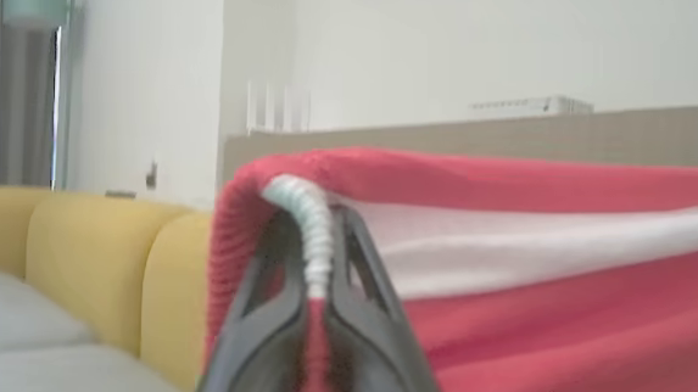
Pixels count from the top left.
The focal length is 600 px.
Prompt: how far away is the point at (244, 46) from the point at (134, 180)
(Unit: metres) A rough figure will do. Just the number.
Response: 0.8

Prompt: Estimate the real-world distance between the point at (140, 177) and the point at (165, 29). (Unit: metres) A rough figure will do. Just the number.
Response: 0.6

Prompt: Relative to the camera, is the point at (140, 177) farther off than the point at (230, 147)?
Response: Yes.

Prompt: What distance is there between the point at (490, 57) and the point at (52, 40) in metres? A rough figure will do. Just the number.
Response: 2.8

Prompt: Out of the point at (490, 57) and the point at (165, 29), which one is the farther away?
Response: point at (165, 29)

